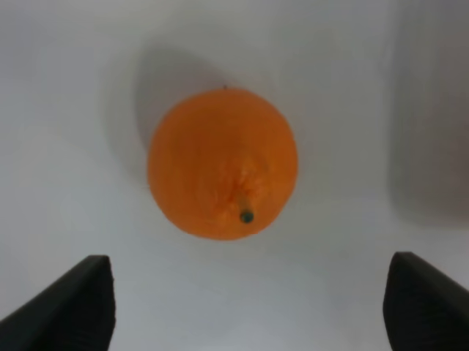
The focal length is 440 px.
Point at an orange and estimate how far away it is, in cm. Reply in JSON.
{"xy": [223, 157], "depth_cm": 20.0}
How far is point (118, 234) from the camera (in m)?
0.276
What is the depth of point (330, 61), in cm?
26.5
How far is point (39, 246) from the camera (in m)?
0.273
